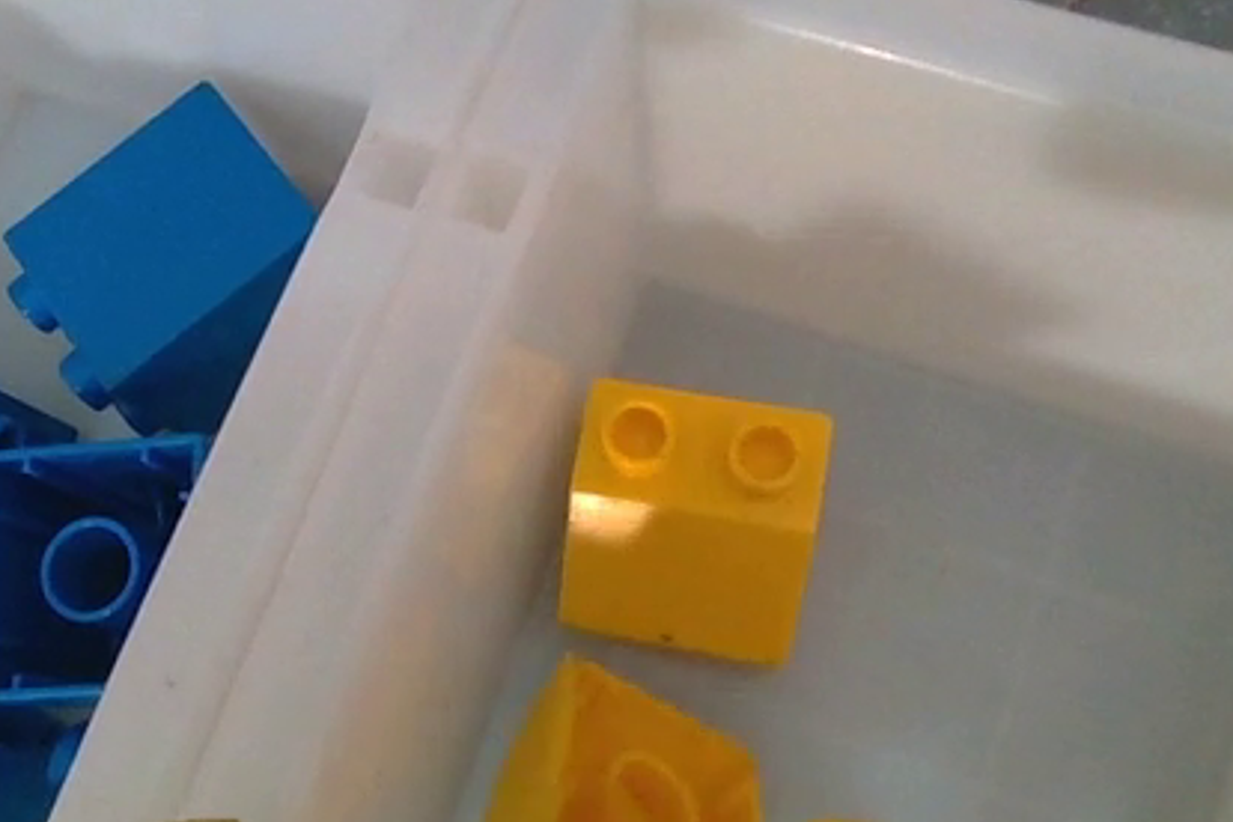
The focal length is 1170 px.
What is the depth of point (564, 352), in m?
0.139
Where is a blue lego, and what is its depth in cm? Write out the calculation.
Position in the image: (162, 257)
Edges: (60, 369), (293, 189)
Span in the image = sqrt((293 - 60)^2 + (369 - 189)^2) = 294 px
Actual span ≈ 4.2 cm
Distance from the camera = focal length * actual span / span in the image = 1170 * 4.2 / 294 = 16.7 cm
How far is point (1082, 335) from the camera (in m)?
0.146
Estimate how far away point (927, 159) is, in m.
0.123
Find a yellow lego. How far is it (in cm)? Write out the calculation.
Position in the image: (698, 492)
Edges: (571, 502), (812, 542)
Span in the image = sqrt((812 - 571)^2 + (542 - 502)^2) = 244 px
Actual span ≈ 3.0 cm
Distance from the camera = focal length * actual span / span in the image = 1170 * 3.0 / 244 = 14.4 cm
